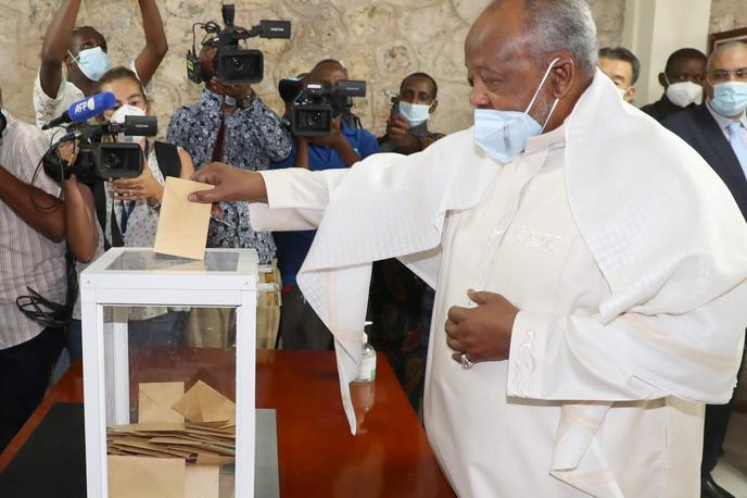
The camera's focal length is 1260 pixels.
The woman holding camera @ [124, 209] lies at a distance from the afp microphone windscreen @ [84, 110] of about 0.88 m.
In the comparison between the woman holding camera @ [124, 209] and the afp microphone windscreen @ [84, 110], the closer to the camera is the afp microphone windscreen.
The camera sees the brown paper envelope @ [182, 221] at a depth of 2.64 m.
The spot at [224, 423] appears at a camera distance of 2.43 m.
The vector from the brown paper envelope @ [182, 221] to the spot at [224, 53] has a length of 0.93 m.
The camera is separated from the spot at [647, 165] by 2.58 m.
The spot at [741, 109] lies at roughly 5.00 m from the camera.
